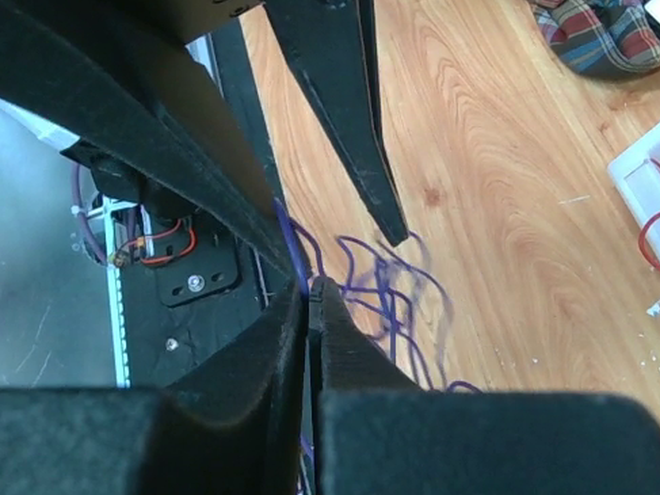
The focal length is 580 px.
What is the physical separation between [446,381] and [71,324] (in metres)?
0.313

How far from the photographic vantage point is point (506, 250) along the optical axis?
1.401 ft

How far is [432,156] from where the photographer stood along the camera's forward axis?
47.0 cm

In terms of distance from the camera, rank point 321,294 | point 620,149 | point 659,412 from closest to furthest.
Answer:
point 321,294 → point 659,412 → point 620,149

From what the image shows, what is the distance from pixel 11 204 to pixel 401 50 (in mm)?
401

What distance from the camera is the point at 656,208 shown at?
37.1 centimetres

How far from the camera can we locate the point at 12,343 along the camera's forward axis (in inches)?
19.84

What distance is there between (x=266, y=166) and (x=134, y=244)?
13.3 cm

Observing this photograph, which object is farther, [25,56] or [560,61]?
[560,61]

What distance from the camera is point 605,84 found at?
45.3cm

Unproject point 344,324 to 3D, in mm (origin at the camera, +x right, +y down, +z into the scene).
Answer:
(3, 14, 107)

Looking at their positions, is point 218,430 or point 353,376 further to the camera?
point 353,376

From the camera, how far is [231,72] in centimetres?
56.8

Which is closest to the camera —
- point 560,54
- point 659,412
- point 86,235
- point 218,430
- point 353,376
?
point 218,430

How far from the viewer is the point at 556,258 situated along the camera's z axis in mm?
415

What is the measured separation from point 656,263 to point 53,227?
0.494m

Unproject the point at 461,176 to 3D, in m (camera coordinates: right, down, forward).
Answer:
(0.104, -0.056, 0.457)

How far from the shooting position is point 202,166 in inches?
5.24

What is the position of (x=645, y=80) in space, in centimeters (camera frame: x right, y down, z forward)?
(24.8, -13.1, 44.5)

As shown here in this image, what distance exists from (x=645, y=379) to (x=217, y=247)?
325 mm

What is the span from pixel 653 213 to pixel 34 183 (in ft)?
1.760

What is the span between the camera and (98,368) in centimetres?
47.5
